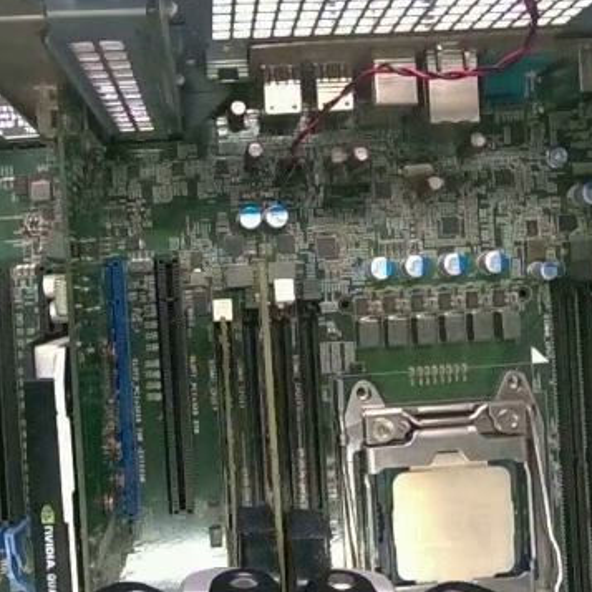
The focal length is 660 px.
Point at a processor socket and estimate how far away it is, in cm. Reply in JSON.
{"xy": [458, 516], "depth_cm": 23.2}
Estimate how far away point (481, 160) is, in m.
0.241
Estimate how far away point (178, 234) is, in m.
0.237
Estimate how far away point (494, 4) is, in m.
0.183
